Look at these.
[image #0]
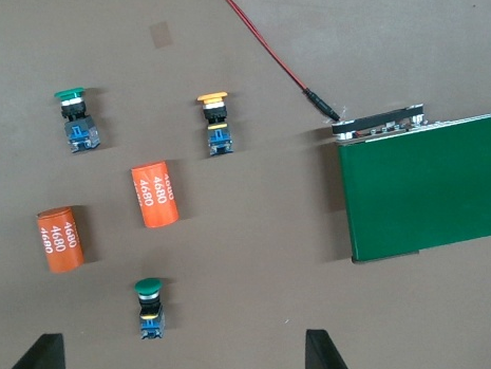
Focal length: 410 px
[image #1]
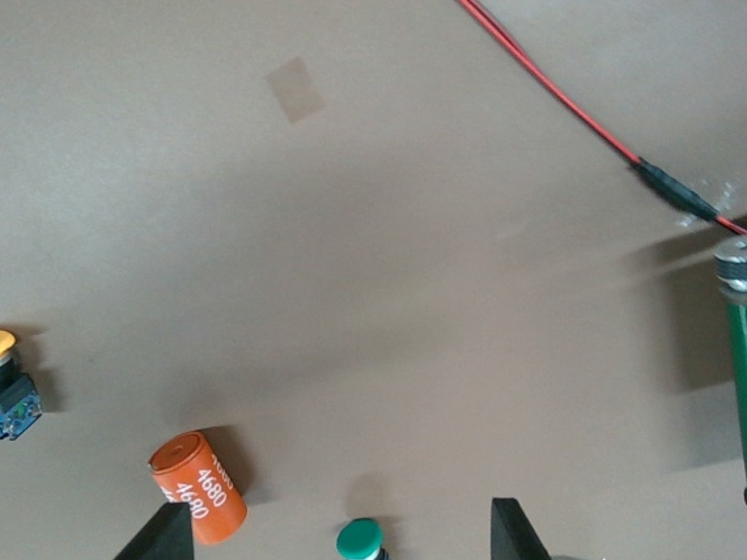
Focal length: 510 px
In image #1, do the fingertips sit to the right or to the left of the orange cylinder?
Right.
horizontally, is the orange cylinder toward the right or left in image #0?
Left.
